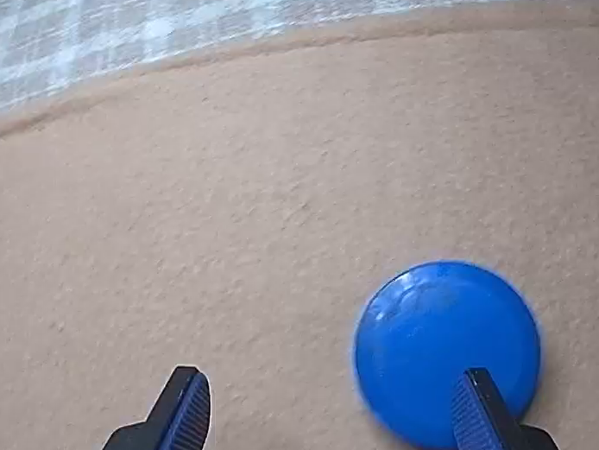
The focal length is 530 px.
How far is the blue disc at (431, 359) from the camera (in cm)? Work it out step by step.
Real span ≈ 5.0 cm
Opposite edges: (362, 395), (528, 310)
Span in pixels = √((528 − 362)² + (395 − 310)²) = 186 px
Depth = focal length × real span ÷ span in pixels = 530 × 5.0 ÷ 186 = 14.2 cm
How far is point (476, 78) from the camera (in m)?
0.176
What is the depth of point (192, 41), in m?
0.205
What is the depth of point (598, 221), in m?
0.153
